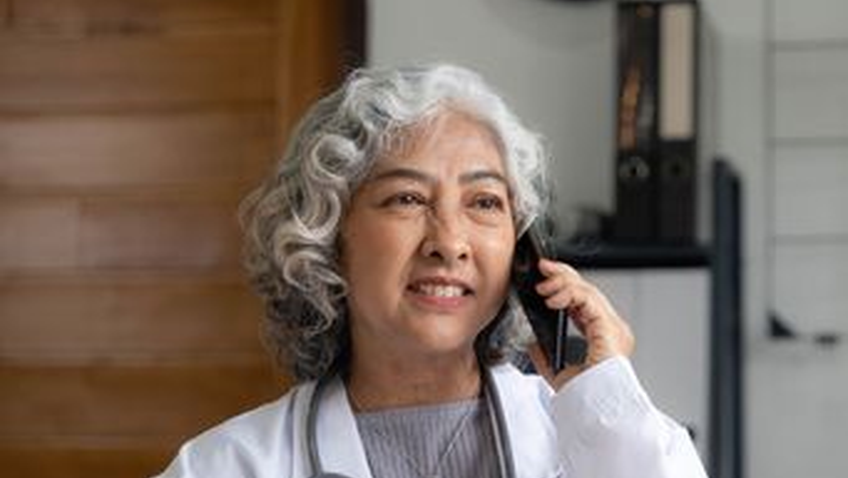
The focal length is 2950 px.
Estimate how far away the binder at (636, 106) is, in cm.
323.0
